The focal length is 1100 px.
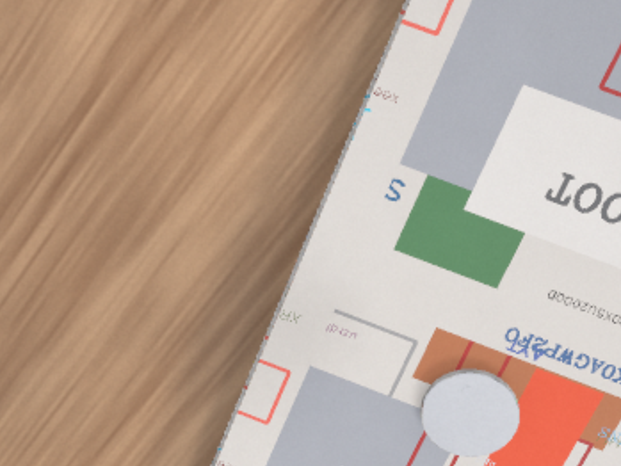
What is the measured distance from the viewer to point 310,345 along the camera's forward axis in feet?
0.700

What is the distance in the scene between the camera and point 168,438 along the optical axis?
0.775 feet

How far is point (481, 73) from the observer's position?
19.4 centimetres

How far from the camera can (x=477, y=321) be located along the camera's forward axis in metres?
0.210

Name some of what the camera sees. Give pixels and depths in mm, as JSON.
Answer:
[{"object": "coin", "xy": [470, 413], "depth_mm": 214}, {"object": "book", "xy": [609, 258], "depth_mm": 204}]

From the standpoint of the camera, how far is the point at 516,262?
8.08 inches

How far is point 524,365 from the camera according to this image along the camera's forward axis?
21.2cm

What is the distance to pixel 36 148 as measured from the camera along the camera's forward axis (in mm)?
215

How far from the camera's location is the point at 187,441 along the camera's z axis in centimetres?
23.6
